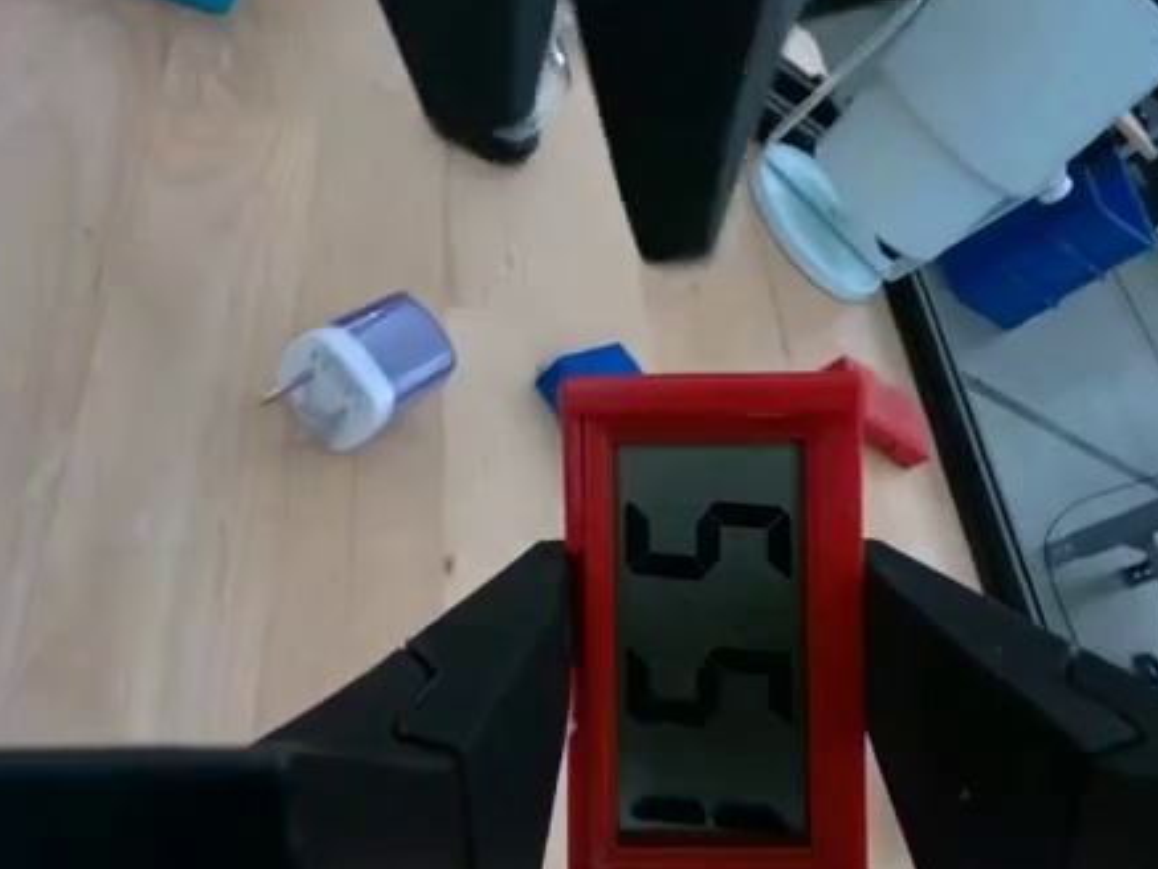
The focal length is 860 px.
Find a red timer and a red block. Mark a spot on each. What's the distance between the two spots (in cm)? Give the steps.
Red timer: at (716, 793), depth ≈ 9.6 cm
Red block: at (894, 427), depth ≈ 41.5 cm
Difference in the image plane ≈ 12.7 cm
Depth difference = 41.5 - 9.6 = 31.9 cm
Distance = √(difference in the image plane² + depth difference²) = √(12.7² + 31.9²) = 34.3 cm
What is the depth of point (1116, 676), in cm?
6.9
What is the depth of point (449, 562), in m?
0.241
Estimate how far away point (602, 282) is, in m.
0.346
